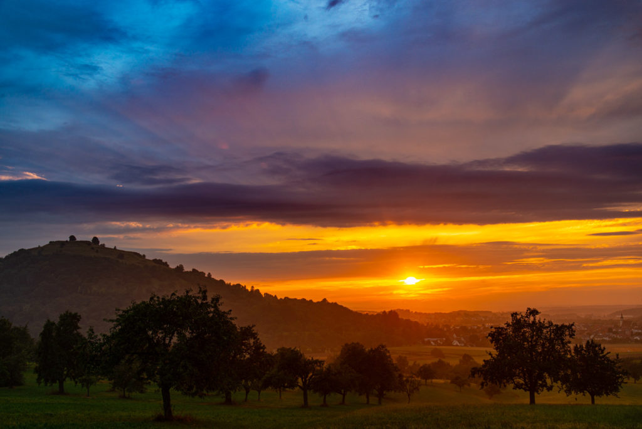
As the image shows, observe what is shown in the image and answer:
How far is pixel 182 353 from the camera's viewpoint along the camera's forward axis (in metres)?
43.8

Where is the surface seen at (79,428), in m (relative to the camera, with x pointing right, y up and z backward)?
(-19.78, -17.57, -34.53)

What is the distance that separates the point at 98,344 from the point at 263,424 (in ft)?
67.8

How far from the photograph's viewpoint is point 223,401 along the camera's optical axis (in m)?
78.9

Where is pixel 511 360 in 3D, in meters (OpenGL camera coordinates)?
(28.95, -22.10, -63.81)

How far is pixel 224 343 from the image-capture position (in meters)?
46.7

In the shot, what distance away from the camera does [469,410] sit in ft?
174

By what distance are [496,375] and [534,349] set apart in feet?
23.9

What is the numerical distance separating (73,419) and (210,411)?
23.6 meters

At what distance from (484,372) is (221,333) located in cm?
4407

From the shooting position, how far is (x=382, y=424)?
42.7 metres

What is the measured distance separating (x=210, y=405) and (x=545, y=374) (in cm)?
5441

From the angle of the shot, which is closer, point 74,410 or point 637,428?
point 637,428

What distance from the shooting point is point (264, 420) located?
53.1 metres

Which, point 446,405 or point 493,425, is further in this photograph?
point 446,405

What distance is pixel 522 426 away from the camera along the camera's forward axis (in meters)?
37.7

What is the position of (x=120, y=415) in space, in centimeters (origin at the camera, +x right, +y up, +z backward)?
(-2253, -2253, -4719)

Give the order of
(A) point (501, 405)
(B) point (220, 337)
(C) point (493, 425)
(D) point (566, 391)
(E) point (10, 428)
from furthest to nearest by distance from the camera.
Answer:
1. (D) point (566, 391)
2. (A) point (501, 405)
3. (B) point (220, 337)
4. (C) point (493, 425)
5. (E) point (10, 428)

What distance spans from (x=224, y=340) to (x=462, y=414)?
28.3 meters

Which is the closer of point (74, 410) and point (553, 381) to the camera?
point (74, 410)

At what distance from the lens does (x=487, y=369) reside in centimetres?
6638

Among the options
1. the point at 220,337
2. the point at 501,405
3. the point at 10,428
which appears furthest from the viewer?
the point at 501,405

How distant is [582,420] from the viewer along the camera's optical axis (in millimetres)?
41094
